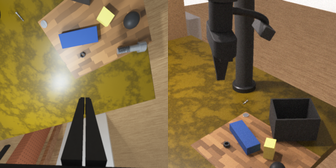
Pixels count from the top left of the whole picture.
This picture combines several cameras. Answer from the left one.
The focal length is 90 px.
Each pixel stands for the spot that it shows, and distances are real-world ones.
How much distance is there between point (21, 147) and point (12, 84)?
3.809 ft

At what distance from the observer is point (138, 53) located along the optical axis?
11.97 inches

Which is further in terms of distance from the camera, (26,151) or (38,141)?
(38,141)

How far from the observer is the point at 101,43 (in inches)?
11.75

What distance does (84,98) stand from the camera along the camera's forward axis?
414 mm

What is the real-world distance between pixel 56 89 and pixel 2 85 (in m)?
0.249

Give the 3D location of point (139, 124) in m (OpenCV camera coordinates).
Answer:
(1.003, 0.724, 1.658)

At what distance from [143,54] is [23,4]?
0.392 m

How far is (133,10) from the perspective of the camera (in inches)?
9.89

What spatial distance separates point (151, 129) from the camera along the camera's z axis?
5.595 ft

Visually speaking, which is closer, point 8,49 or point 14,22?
point 14,22

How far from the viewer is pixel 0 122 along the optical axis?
556 millimetres

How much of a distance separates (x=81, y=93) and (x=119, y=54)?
215 mm

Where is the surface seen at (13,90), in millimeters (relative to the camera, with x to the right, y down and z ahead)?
(-324, 28, 424)

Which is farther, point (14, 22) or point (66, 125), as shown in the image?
point (66, 125)

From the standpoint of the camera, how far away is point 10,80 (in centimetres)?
39.8

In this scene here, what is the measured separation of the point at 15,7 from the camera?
0.884ft
